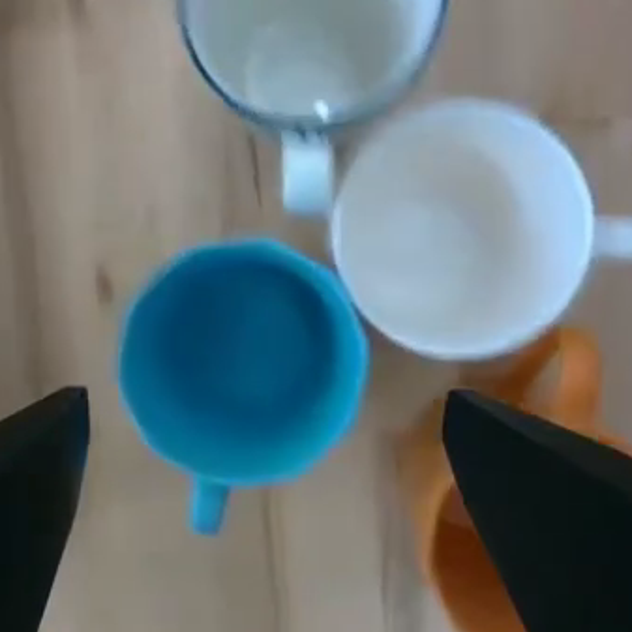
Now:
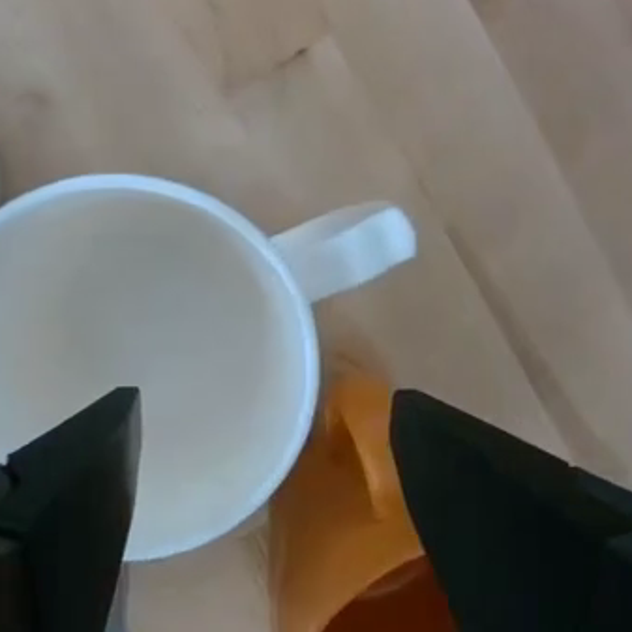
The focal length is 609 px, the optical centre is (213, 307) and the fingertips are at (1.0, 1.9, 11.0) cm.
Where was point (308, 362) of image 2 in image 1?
[569, 288]
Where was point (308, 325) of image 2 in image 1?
[583, 268]
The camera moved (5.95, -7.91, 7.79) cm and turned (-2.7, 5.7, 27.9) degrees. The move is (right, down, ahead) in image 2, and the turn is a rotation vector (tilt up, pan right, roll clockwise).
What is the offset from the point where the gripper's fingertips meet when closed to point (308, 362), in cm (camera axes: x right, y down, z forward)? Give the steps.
Same point in image 1: (569, 288)
Lens distortion: small
Without the rotation = (569, 288) rotated by (2.7, -5.7, -27.9) degrees = (443, 118)
Disparity in y = 118 - 362 = -244 px
Pixels from centre = 118 - 307 = -189 px
Depth = (focal length · move down - pixels from centre · move ahead) / disparity = (609 · (-7.91) - (-189) · 7.79) / (-244) = (-4817.19 - (-1472.31)) / (-244) = -3344.88 / (-244) = 13.7 cm
Right of the camera = (x - centre x) · depth / focal length = (308 - 213) · 13.7 / 609 = 2.1 cm
Down from the camera = (y - centre y) · depth / focal length = (362 - 307) · 13.7 / 609 = 1.2 cm
From the fingertips = (right, down, depth) - fingertips = (2.1, 1.2, 13.7) - (1.0, 1.9, 11.0) = (1.1, -0.7, 2.7) cm
Would closing now pinch that exact spot? no
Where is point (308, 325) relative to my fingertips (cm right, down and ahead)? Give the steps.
Same point in image 1: (583, 268)
Lens distortion: small
Without the rotation = (583, 268) rotated by (2.7, -5.7, -27.9) degrees = (446, 95)
Disparity in y = 95 - 325 = -230 px
Pixels from centre = 95 - 307 = -212 px
Depth = (focal length · move down - pixels from centre · move ahead) / disparity = (609 · (-7.91) - (-212) · 7.79) / (-230) = (-4817.19 - (-1651.48)) / (-230) = -3165.71 / (-230) = 13.8 cm
Right of the camera = (x - centre x) · depth / focal length = (308 - 213) · 13.8 / 609 = 2.2 cm
Down from the camera = (y - centre y) · depth / focal length = (325 - 307) · 13.8 / 609 = 0.4 cm
From the fingertips = (right, down, depth) - fingertips = (2.2, 0.4, 13.8) - (1.0, 1.9, 11.0) = (1.2, -1.5, 2.8) cm
Would closing now pinch that exact spot? no
